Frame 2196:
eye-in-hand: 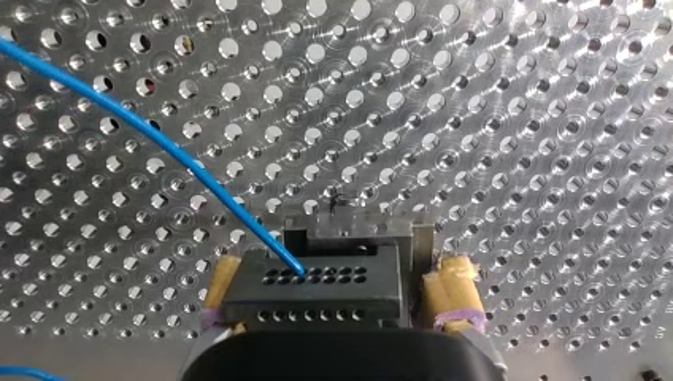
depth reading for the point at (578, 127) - 9.9 inches
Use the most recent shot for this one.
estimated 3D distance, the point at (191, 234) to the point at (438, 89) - 6.2 inches
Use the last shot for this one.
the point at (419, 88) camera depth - 9.5 inches
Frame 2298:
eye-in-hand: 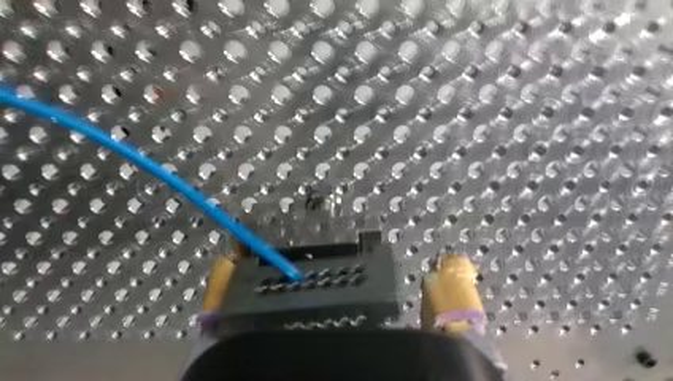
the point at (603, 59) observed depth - 9.2 inches
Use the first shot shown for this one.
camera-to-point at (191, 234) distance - 10.8 inches
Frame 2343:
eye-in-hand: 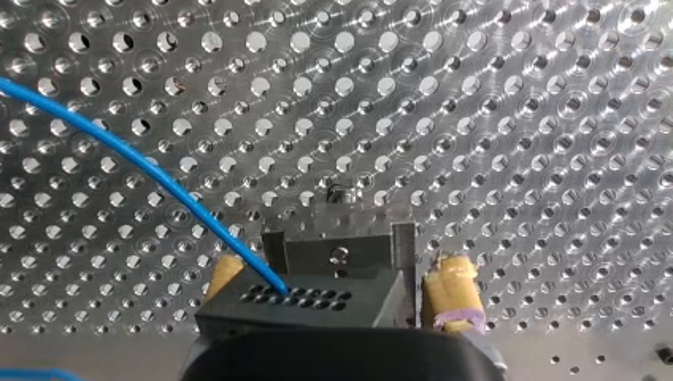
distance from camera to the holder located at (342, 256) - 5.2 inches
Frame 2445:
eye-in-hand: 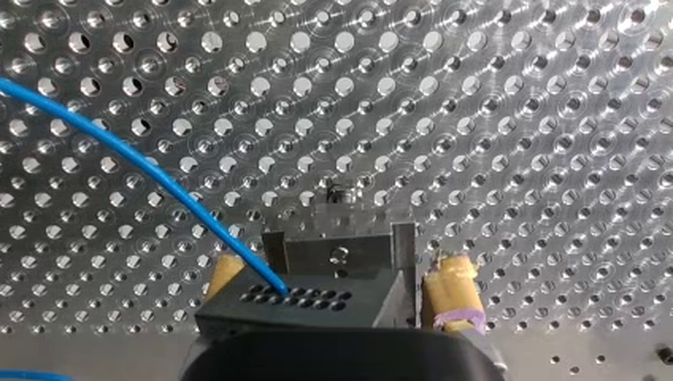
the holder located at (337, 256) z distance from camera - 5.3 inches
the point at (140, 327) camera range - 11.7 inches
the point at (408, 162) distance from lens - 10.1 inches
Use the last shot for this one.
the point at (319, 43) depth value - 9.0 inches
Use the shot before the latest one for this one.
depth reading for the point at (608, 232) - 10.8 inches
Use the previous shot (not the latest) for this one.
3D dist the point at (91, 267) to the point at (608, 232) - 11.8 inches
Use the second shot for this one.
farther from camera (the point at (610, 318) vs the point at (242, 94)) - The point at (610, 318)
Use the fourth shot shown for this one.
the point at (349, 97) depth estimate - 9.5 inches
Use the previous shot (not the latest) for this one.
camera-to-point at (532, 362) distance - 12.5 inches
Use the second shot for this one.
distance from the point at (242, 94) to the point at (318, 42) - 1.8 inches
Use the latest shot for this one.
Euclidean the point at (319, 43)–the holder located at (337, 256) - 5.2 inches
